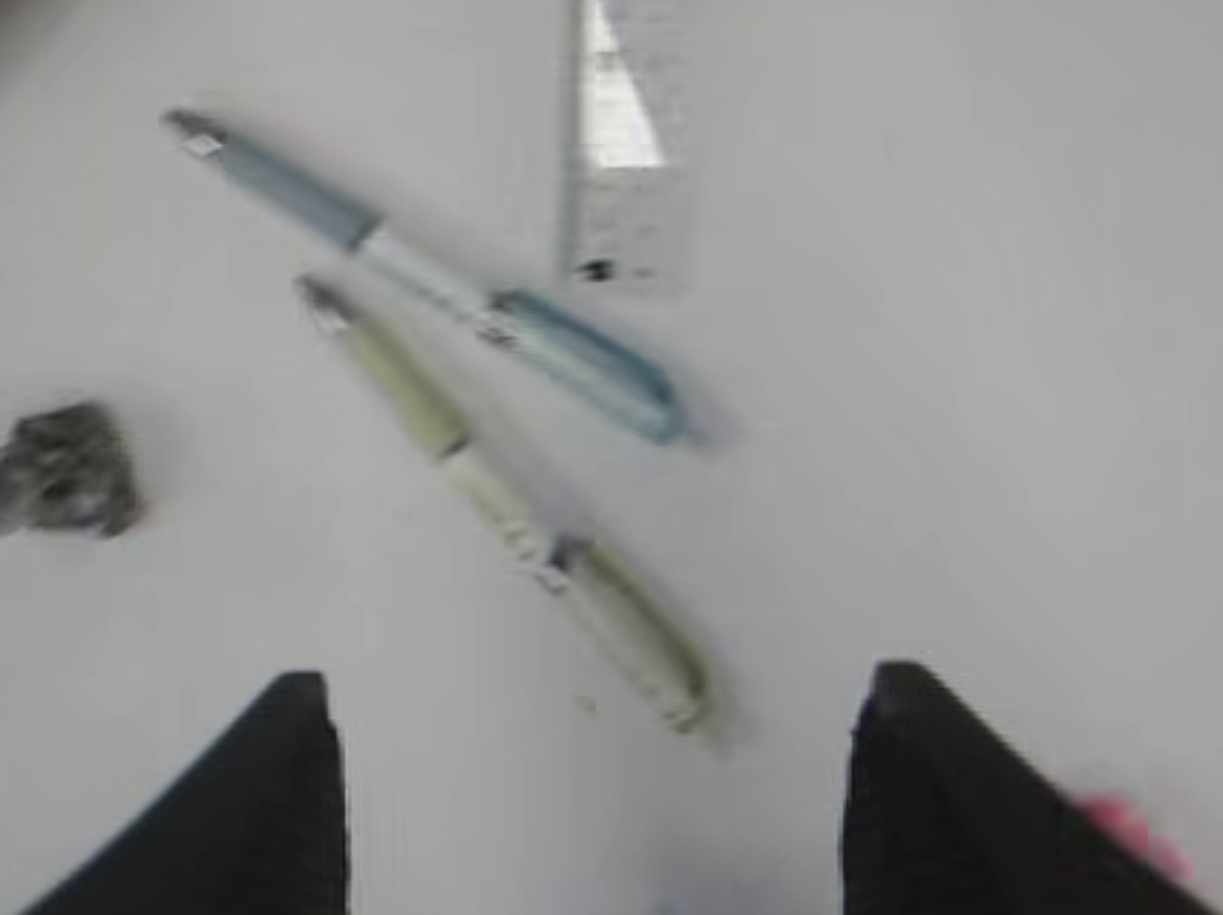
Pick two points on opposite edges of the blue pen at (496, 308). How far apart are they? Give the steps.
Physical size ≈ 14.2 cm
Opposite edges: (170, 113), (685, 422)
Size in the image = √((685 - 170)² + (422 - 113)²) = 601 px
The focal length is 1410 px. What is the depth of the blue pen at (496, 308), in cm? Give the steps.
Distance from the camera = focal length × physical size / size in the image = 1410 × 14.2 / 601 = 33.3 cm
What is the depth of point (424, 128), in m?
0.34
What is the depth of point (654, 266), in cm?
33.5
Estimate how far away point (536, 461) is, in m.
0.34
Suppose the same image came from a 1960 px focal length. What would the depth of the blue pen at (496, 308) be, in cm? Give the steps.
Distance from the camera = focal length × physical size / size in the image = 1960 × 14.2 / 601 = 46.3 cm
